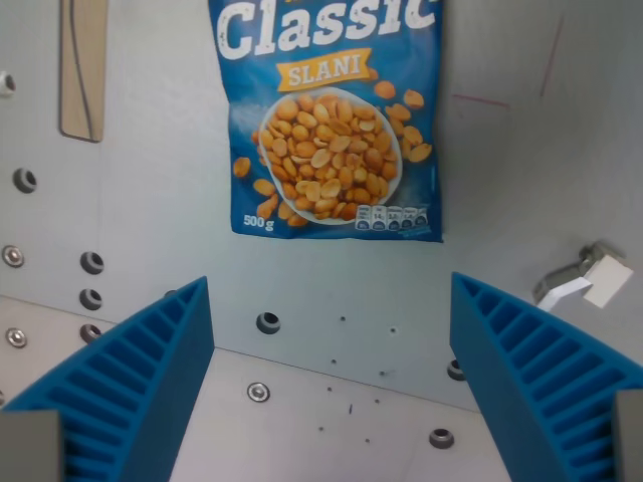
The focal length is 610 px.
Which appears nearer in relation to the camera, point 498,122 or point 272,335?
point 498,122

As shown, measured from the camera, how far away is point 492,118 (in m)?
0.374

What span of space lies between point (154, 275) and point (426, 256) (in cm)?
20.3

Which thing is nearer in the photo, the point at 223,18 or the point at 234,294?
the point at 223,18

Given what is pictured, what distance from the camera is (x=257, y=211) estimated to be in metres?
0.412

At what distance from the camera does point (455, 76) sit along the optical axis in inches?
14.43

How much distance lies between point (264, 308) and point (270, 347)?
3.5 centimetres

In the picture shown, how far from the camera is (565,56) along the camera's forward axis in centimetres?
35.3

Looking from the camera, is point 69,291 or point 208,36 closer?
point 208,36

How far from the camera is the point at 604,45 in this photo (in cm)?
34.8

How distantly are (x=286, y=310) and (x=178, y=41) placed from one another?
200 mm

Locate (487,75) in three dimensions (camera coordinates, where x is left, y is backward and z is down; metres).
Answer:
(-0.097, -0.364, -0.103)

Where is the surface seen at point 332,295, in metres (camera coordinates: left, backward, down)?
(-0.005, -0.442, 0.035)

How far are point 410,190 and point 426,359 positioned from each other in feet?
0.465

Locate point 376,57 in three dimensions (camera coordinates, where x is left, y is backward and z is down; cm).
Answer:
(-2.9, -34.0, -10.6)

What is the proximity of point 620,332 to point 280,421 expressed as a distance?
0.264 metres

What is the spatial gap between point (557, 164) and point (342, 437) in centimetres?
27.0

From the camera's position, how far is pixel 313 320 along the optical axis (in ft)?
1.488

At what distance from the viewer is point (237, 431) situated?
1.668 ft

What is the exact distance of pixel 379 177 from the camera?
14.87 inches

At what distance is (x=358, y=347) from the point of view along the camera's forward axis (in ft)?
1.501
